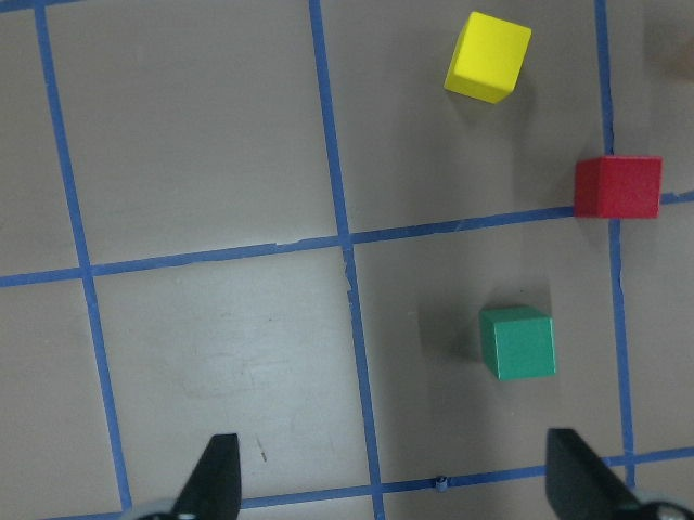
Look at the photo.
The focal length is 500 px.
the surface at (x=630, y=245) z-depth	45.4 cm.
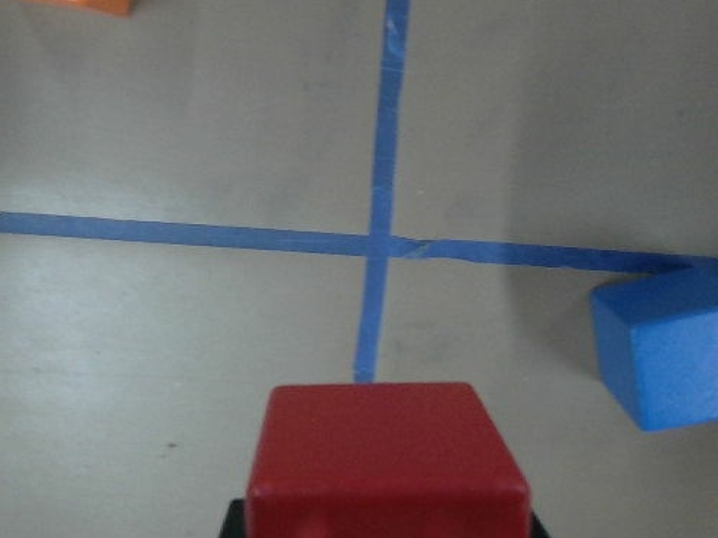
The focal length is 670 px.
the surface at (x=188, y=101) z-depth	29.1 cm.
